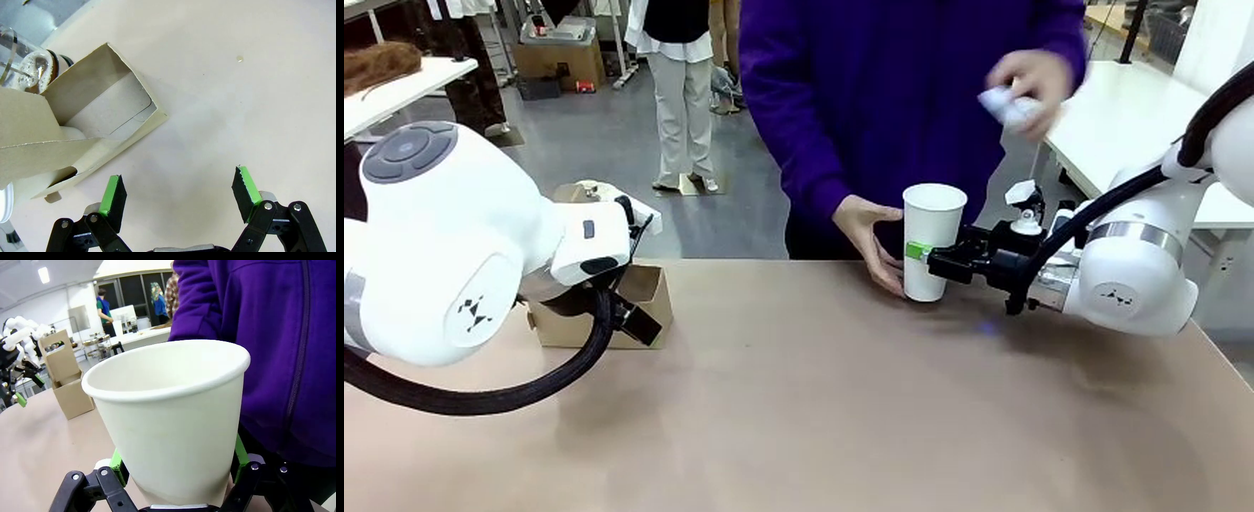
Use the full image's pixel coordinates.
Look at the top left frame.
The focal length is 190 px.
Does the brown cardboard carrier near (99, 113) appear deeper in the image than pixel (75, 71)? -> yep
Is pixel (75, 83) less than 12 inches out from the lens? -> yep
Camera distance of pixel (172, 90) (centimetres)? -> 24.5
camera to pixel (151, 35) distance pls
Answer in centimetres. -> 25.6
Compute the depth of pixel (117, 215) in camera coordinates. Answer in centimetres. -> 10.6
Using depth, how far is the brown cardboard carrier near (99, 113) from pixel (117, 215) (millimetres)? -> 182
